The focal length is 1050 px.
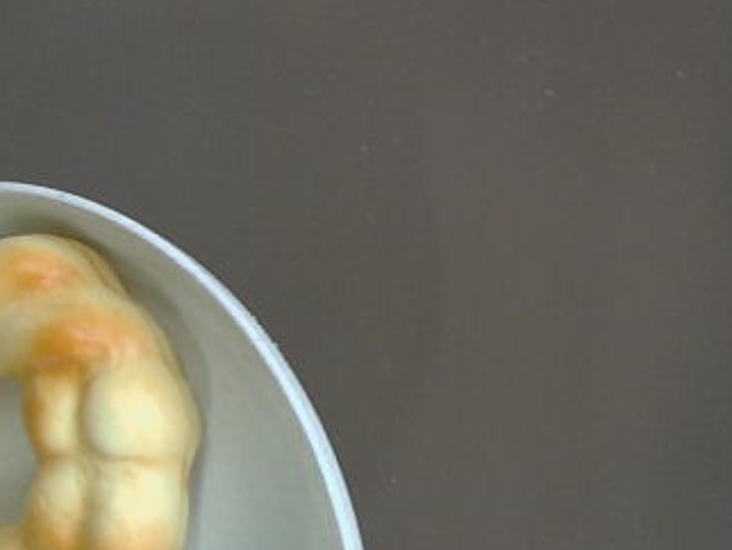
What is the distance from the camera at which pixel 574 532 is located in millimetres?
332

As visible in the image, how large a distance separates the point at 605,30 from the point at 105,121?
0.660 feet

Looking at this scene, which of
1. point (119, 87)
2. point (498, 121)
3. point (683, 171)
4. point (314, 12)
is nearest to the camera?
point (683, 171)

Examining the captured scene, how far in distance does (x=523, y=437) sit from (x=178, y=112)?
17.5 cm

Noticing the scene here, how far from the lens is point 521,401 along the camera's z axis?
33.8cm

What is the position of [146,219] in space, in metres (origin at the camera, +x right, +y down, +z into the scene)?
(-0.083, -0.022, 0.410)

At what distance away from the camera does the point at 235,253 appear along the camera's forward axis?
0.389 meters

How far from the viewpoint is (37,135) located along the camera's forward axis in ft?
1.418

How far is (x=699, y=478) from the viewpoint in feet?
1.024

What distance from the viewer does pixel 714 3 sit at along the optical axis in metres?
0.299

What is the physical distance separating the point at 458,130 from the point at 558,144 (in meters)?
0.035

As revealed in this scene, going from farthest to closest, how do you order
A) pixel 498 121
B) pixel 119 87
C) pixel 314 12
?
pixel 119 87
pixel 314 12
pixel 498 121

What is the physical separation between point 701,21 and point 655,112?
1.19 inches

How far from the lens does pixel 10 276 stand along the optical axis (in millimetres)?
235

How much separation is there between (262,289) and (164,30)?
4.17 inches

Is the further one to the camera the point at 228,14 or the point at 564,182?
the point at 228,14

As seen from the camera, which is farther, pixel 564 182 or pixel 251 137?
pixel 251 137

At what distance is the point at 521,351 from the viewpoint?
337 millimetres

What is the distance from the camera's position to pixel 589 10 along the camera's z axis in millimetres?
318

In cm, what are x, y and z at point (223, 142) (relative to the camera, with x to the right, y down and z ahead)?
(-5.2, -4.9, 38.9)

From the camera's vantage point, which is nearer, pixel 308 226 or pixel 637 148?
pixel 637 148

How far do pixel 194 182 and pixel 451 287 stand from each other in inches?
4.34

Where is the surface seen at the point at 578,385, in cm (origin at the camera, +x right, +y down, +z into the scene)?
(6.6, 3.4, 32.8)
